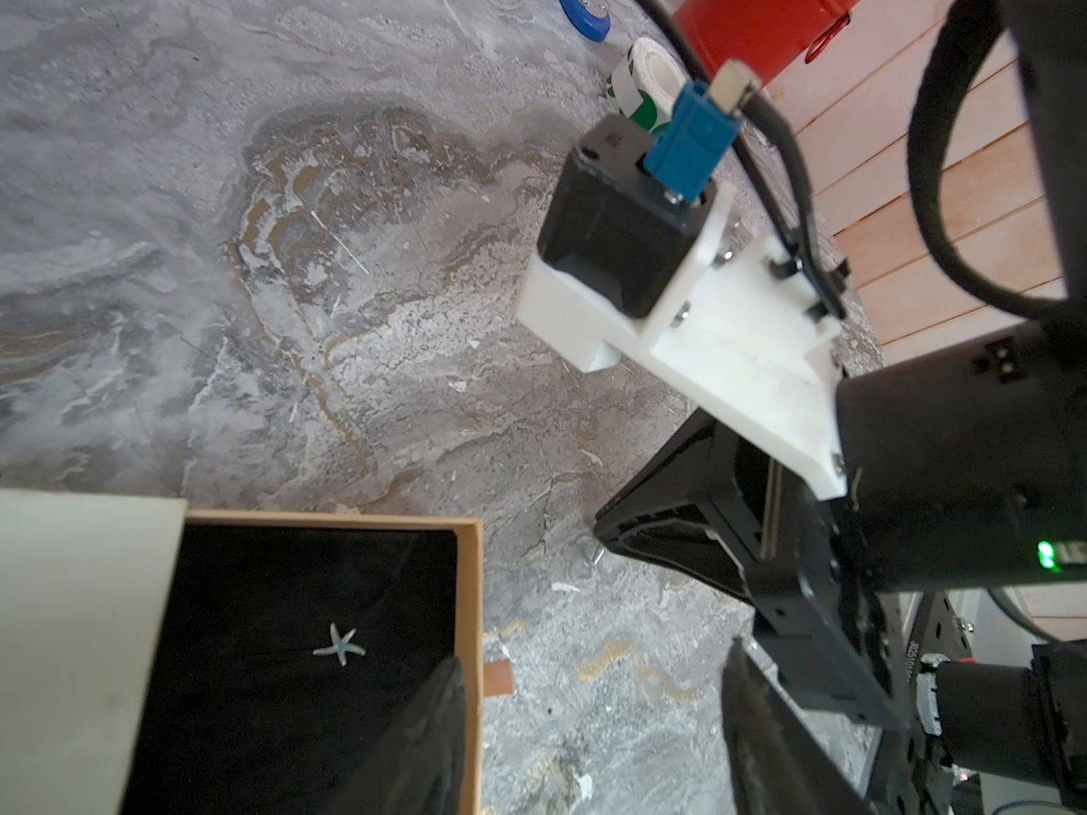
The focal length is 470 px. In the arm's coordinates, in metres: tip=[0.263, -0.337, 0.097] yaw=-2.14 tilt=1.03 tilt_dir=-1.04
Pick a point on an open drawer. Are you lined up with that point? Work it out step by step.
Open drawer: at (470, 592)
Where the gripper would land if lowered straight down: (444, 651)
Gap right in the picture: about -0.005 m (measured in the arm's xy plane; from this camera angle, the point appears right of the landing spot)
Gap up in the picture: about 0.016 m
Picture right, in the arm's axes = (cos(yaw), sin(yaw)) = (cos(-2.14), sin(-2.14)) = (-0.539, -0.842)
Picture up, in the arm's axes = (-sin(yaw), cos(yaw)) = (0.842, -0.539)
Move = gap right * picture right + gap up * picture up = -0.005 * (-0.539, -0.842) + 0.016 * (0.842, -0.539) = (0.016, -0.004) m
New position = tip + move = (0.263, -0.337) + (0.016, -0.004) = (0.279, -0.341) m
Distance to move = sqrt(0.016^2 + (-0.004)^2) = 0.016 m
Lined up (within 0.02 m)? 0.016 < 0.02, so yes
